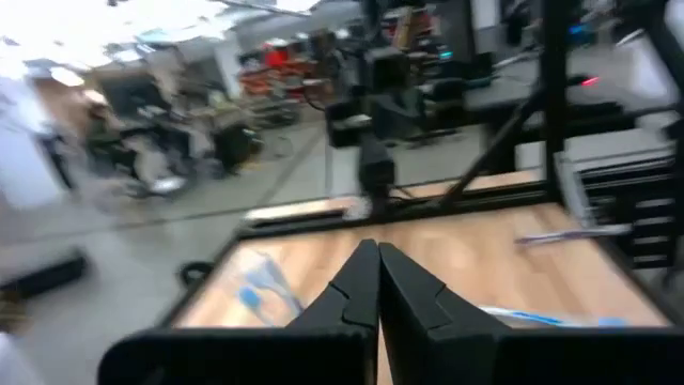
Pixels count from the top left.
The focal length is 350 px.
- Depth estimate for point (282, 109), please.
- 5.21 m
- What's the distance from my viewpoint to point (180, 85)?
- 4.74 m
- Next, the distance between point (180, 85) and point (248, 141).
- 1.24 m
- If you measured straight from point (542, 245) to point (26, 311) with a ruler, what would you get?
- 3.32 m
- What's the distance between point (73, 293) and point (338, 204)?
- 2.72 m
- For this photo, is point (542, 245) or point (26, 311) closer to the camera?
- point (542, 245)
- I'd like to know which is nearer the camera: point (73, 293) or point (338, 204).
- point (338, 204)
